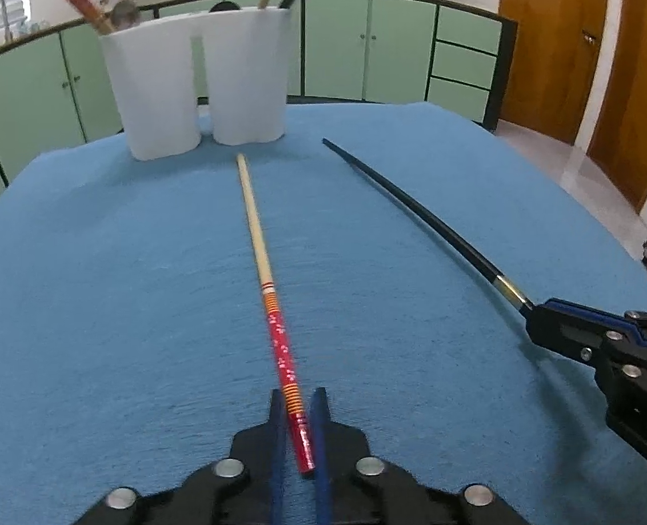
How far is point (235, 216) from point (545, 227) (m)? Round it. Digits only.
0.22

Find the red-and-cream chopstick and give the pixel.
(255, 240)

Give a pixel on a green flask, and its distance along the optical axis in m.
No green flask visible.

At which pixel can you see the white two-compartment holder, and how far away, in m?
(159, 90), 0.23 m

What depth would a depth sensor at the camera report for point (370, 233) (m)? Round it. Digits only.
0.20

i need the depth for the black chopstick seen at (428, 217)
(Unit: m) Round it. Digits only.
0.20

